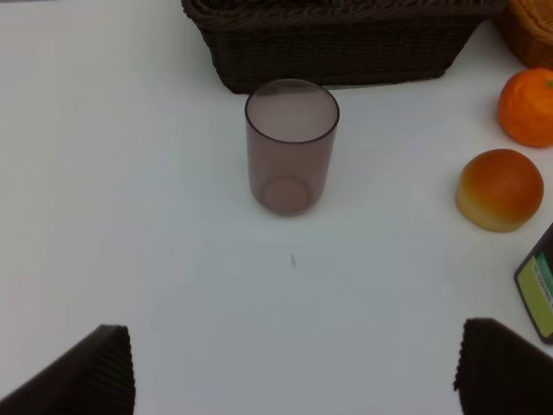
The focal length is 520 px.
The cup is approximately 6 cm in width.
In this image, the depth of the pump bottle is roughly 37 cm.
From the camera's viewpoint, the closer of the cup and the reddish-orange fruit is the cup.
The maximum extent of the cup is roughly 11 cm.
